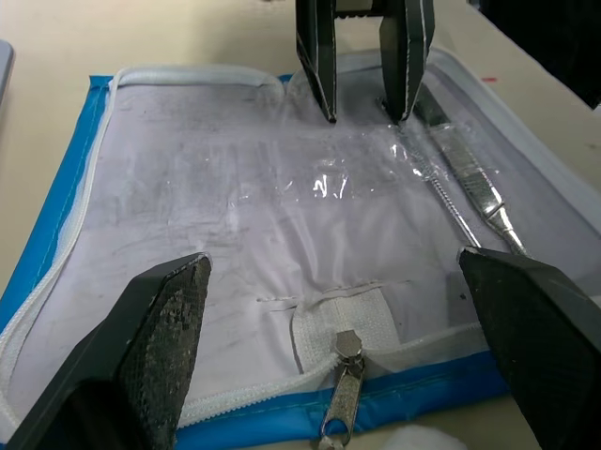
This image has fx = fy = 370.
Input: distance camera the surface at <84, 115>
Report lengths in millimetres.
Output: 170
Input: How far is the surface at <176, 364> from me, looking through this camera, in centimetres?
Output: 7.2
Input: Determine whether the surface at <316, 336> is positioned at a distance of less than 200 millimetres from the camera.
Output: Yes
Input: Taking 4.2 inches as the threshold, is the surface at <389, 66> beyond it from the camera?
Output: Yes
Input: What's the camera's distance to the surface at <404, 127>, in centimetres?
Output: 14.7
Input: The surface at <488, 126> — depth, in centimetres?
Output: 14.6
